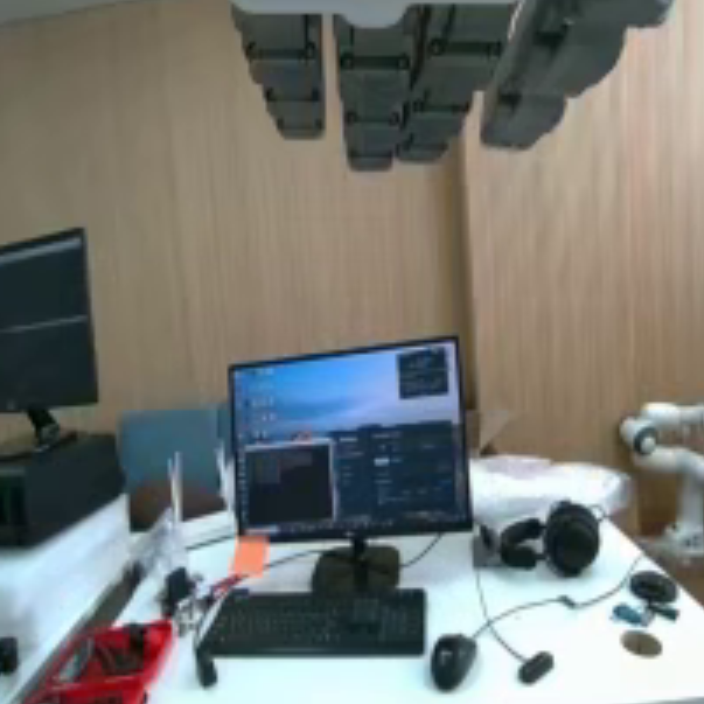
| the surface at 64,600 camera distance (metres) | 1.09 |
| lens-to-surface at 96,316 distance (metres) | 2.84 |
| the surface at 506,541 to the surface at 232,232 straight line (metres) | 2.22 |
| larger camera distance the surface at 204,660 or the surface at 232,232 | surface at 232,232 |
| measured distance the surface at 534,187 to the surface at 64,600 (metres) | 2.39 |
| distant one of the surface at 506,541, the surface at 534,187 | surface at 534,187 |
